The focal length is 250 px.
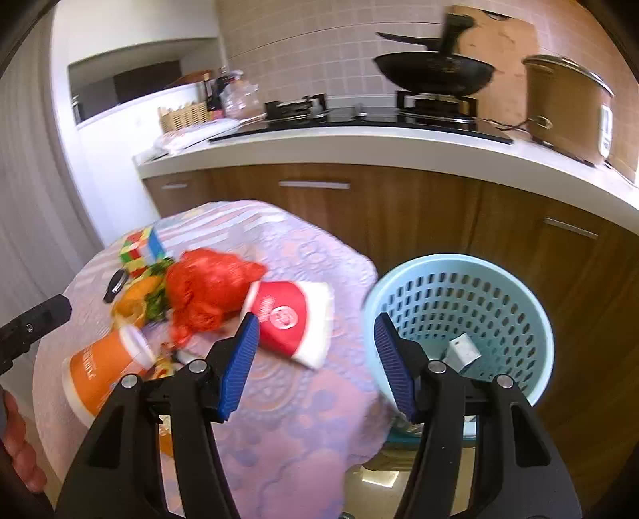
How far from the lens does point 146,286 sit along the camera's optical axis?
0.851 ft

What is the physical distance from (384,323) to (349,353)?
0.12 m

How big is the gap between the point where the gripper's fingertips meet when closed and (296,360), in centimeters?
7.9

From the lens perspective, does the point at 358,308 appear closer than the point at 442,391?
No

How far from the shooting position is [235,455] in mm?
141

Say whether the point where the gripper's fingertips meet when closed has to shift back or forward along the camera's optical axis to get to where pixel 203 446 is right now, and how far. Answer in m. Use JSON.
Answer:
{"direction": "back", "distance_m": 0.086}

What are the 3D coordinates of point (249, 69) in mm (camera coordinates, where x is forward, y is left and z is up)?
(847, 317, 874)

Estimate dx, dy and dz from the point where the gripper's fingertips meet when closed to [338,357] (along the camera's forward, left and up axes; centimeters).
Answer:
(7.7, -1.7, -5.1)

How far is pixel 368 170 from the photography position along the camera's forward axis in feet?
1.28

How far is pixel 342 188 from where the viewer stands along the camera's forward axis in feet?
1.43

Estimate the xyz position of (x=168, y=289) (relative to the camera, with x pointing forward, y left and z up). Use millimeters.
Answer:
(228, 161, -32)

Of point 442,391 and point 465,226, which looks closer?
point 442,391

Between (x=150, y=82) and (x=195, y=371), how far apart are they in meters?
1.47

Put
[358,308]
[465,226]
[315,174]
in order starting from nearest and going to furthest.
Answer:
[358,308], [465,226], [315,174]

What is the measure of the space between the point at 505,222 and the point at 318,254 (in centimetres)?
32.5

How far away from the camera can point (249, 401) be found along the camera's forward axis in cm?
17.9

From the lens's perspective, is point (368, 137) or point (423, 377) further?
point (368, 137)

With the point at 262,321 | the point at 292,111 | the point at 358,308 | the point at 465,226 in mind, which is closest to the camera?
the point at 262,321

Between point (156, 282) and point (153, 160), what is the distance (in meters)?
0.63

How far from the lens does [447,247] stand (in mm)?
416

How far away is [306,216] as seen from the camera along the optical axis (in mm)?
518

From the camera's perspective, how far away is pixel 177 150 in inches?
23.37

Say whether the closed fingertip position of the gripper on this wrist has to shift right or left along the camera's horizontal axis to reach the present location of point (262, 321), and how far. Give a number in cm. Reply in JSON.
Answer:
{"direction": "left", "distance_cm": 4.7}

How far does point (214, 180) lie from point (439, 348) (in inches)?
25.79

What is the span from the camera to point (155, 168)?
2.056ft

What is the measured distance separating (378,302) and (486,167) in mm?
256

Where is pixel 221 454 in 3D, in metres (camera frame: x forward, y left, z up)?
(0.141, 0.078, -0.157)
